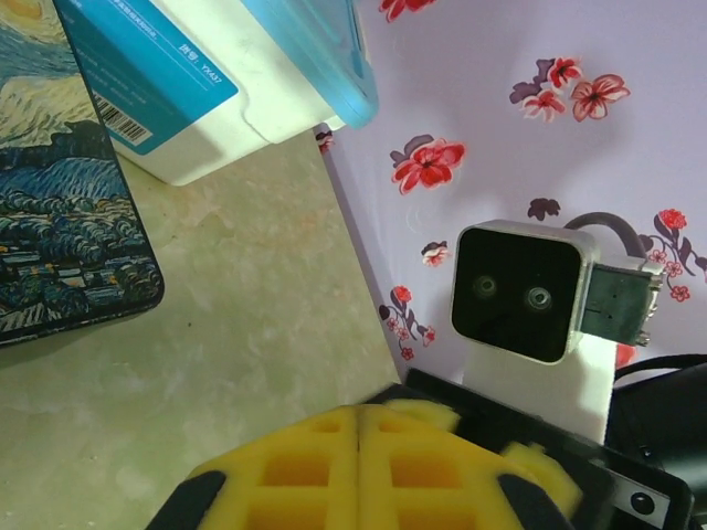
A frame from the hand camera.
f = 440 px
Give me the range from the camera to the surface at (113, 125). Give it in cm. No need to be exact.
I'd estimate 30 centimeters.
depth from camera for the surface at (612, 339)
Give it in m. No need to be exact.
About 0.13 meters from the camera.
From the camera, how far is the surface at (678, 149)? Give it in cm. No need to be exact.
I'd say 54 centimeters.
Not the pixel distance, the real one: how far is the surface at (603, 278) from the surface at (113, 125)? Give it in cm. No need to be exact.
Just about 31 centimeters.
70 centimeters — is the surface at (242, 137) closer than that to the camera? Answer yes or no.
Yes
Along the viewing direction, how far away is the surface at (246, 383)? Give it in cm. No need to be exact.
Maybe 35 centimeters.
